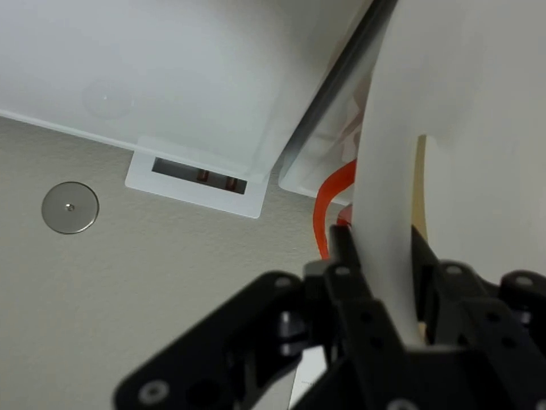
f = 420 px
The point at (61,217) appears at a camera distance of 86.2 centimetres.
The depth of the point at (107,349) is 86.1 centimetres.
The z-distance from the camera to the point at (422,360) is 9.0 centimetres.
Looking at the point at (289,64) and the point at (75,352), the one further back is the point at (75,352).
